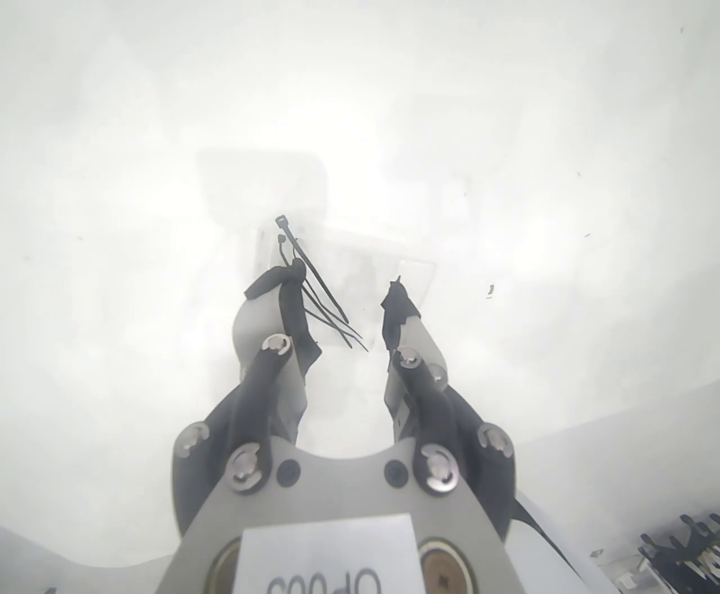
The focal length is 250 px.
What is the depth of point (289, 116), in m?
0.135
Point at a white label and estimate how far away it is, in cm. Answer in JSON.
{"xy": [361, 556], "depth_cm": 4.7}
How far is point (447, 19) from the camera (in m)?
0.127
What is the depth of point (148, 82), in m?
0.124
